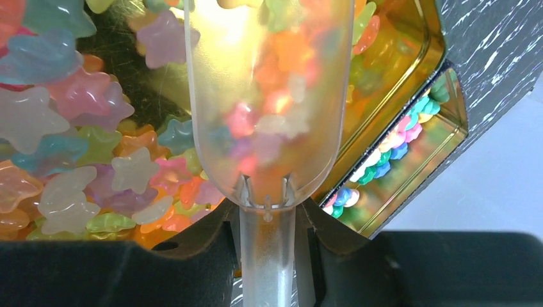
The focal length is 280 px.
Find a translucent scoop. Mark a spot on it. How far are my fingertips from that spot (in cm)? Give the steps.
Where the fingertips would meet: at (268, 192), depth ≈ 14.9 cm
Translucent scoop: at (268, 47), depth ≈ 10.7 cm
Forward = object depth - fingertip depth = 10.7 - 14.9 = -4.2 cm
Right of the fingertips ≈ 0.1 cm
Down from the fingertips ≈ -6.1 cm
Total distance = sqrt(forward^2 + right^2 + down^2) = sqrt((-4.2)^2 + 0.1^2 + (-6.1)^2) = 7.4 cm
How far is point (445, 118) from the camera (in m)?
0.283
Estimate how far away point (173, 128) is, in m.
0.130
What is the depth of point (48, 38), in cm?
7.8
